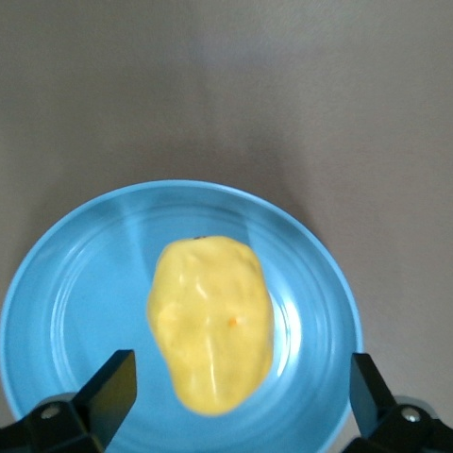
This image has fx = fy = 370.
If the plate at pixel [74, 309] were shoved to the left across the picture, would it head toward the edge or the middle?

The edge

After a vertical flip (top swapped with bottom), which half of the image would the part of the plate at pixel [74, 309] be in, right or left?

Left

